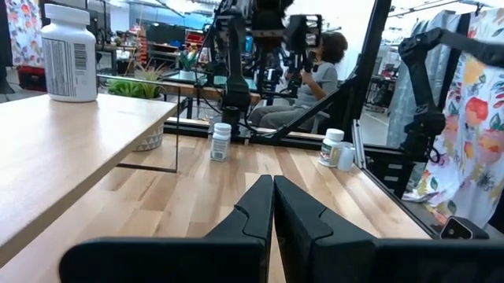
(1) If you pull the white cap at <61, 12> toward the centre of the photo, on which side of it are you, left or right?
Solution: Right
(2) Which side of the image has the white bottle at <68, 42> in it, left or right?
Solution: Left
